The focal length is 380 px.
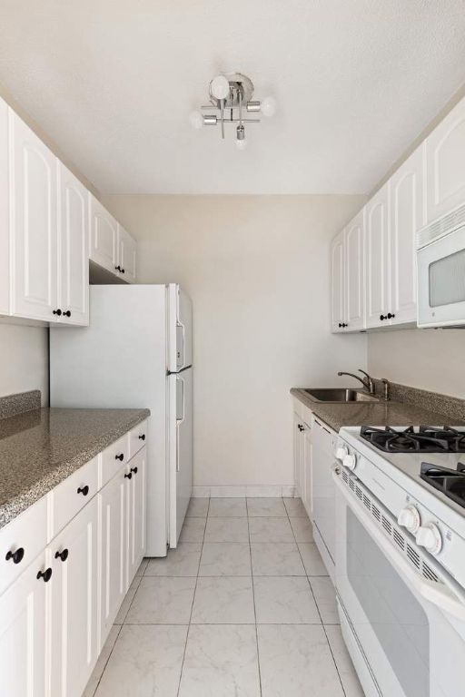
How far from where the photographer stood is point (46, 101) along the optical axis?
203cm

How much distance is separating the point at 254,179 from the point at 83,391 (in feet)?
6.66

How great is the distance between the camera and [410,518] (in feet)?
3.11

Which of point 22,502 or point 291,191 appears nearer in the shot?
point 22,502

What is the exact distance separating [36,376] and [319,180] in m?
2.48

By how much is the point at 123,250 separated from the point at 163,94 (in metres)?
1.13

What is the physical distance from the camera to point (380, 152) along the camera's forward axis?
2.56 m

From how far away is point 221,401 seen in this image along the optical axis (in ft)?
10.7

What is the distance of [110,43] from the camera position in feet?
5.41

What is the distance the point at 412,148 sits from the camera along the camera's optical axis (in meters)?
2.46

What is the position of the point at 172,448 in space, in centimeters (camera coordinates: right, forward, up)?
(-38, 238, -62)

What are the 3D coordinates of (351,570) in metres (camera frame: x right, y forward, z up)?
(0.46, 1.48, -0.86)

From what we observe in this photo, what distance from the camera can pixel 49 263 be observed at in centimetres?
169

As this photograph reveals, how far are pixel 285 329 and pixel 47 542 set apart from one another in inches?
100

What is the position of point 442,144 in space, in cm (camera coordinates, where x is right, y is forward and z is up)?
(83, 150, 80)

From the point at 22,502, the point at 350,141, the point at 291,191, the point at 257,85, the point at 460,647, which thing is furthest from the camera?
the point at 291,191

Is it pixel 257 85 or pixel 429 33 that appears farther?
pixel 257 85

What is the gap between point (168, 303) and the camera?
234 cm

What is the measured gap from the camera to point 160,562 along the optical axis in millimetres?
2309

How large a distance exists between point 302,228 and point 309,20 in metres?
1.82

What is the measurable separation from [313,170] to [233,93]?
109 cm

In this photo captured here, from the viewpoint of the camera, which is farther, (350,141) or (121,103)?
(350,141)

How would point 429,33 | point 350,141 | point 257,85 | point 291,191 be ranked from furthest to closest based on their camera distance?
point 291,191 > point 350,141 > point 257,85 > point 429,33
